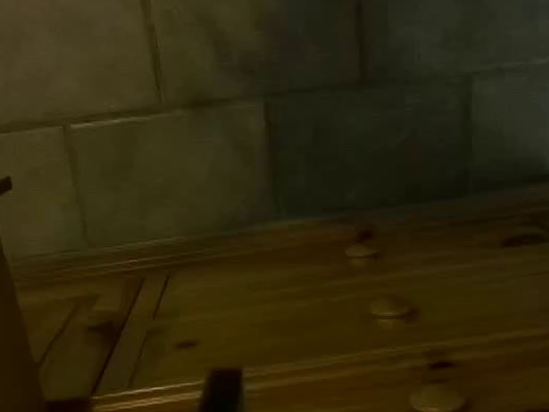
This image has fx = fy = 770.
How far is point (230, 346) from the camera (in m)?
0.787
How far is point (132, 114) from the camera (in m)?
1.161
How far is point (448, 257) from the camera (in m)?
0.977
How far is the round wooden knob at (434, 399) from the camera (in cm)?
60.8
